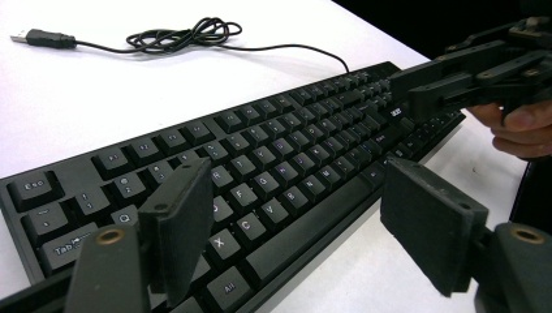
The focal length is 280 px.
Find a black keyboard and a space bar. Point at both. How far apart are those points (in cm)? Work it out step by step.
Black keyboard: at (297, 146), depth ≈ 21.9 cm
Space bar: at (283, 249), depth ≈ 16.0 cm
Difference in the image plane ≈ 6.2 cm
Depth difference = 21.9 - 16.0 = 5.9 cm
Total distance = sqrt(difference in the image plane^2 + depth difference^2) = sqrt(6.2^2 + 5.9^2) = 8.6 cm
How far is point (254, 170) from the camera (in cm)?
19.0
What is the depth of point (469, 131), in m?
0.37
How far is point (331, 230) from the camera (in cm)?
18.2
